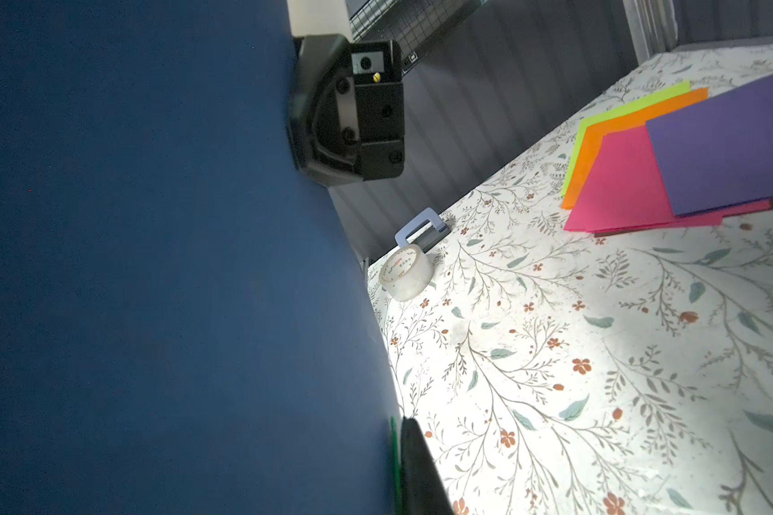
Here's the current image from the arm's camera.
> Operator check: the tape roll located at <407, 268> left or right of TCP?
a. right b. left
a
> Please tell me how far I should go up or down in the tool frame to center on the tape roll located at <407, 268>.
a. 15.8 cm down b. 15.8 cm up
a
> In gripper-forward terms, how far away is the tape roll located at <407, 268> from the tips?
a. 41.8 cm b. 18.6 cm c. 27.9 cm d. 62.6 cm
a
